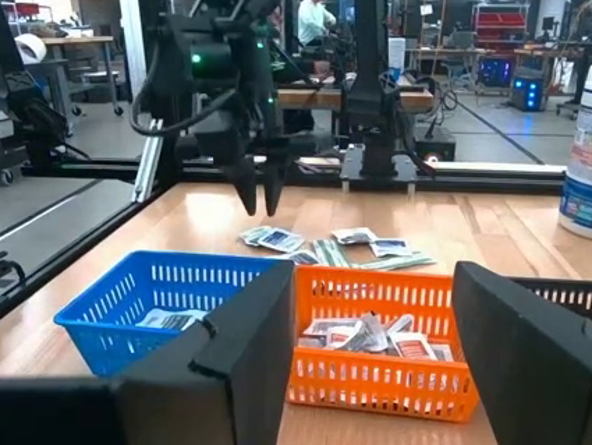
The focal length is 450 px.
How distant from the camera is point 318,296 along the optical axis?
0.39 metres

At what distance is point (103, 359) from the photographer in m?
0.33

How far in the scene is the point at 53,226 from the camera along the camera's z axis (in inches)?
98.43

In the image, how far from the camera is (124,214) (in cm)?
64.4

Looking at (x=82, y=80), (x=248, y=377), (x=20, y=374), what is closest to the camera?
(x=248, y=377)

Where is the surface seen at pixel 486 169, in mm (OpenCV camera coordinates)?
(329, -91, 762)

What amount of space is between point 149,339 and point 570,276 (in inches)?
16.62

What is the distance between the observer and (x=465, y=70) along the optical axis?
13.048 ft

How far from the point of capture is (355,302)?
15.20 inches

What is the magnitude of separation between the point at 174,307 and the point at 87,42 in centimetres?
406.7

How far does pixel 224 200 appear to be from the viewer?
0.71m

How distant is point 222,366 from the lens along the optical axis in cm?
6.2

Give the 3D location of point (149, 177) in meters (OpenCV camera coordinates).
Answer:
(-0.225, -0.069, 0.715)

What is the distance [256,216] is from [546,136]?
3281 mm

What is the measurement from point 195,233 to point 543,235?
1.471 feet

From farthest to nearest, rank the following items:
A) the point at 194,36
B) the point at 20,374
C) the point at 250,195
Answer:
the point at 250,195
the point at 194,36
the point at 20,374

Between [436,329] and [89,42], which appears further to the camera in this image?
[89,42]

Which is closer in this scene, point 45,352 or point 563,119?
point 45,352

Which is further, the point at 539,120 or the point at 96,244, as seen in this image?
the point at 539,120

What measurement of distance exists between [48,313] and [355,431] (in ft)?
1.00

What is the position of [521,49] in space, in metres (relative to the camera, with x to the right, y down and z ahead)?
(1.947, -1.489, 3.756)

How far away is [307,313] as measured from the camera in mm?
389

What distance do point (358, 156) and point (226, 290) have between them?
0.46 m
